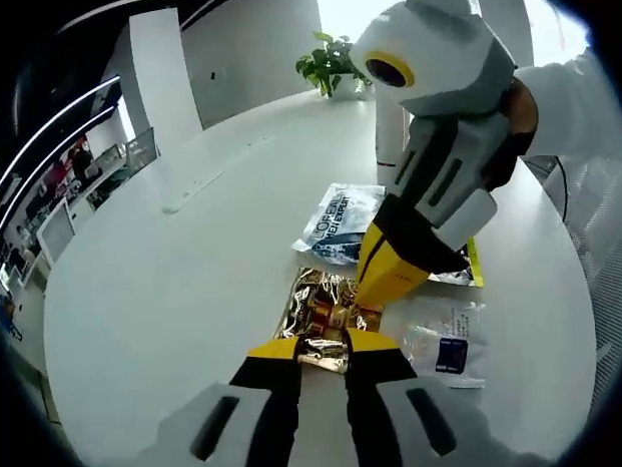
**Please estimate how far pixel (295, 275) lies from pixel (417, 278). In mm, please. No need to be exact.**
94

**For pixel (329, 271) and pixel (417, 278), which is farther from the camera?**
pixel (329, 271)

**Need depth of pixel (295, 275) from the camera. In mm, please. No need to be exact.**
162

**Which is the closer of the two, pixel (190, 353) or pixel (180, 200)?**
pixel (190, 353)

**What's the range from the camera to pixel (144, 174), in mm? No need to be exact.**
529

